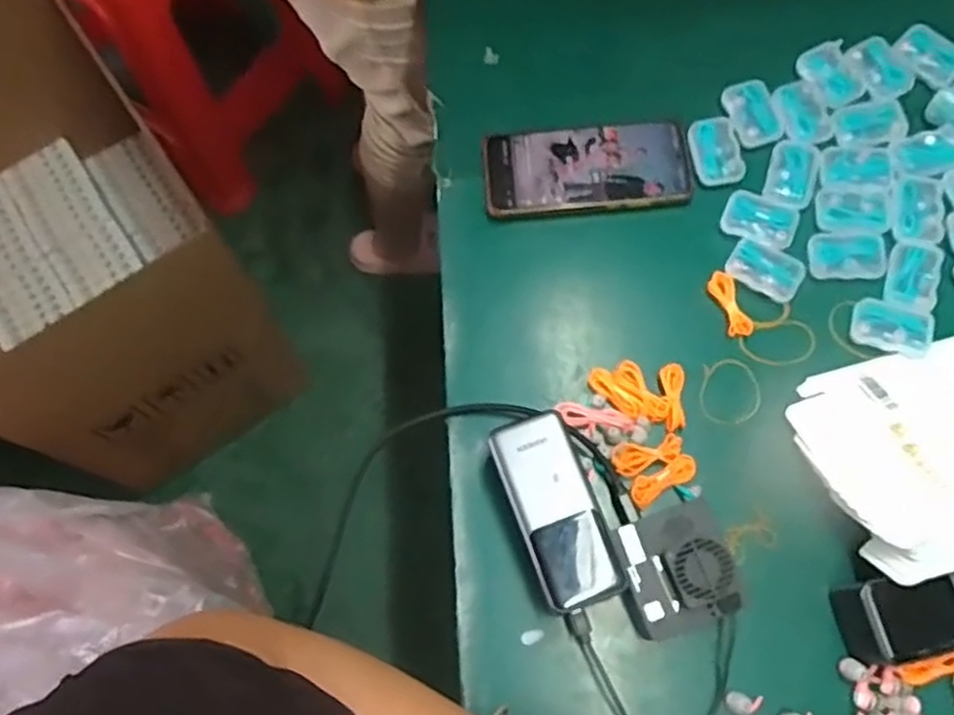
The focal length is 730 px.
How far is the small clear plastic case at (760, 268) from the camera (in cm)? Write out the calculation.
Edges: (731, 252), (799, 288)
Real span ≈ 5.9 cm
Span in the image = √((799 − 731)² + (288 − 252)²) = 77 px
Distance from the camera = focal length × real span / span in the image = 730 × 5.9 / 77 = 55.9 cm
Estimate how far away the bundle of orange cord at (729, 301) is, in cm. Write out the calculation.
Edges: (713, 272), (746, 338)
Real span ≈ 5.7 cm
Span in the image = √((746 − 713)² + (338 − 272)²) = 74 px
Distance from the camera = focal length × real span / span in the image = 730 × 5.7 / 74 = 56.2 cm
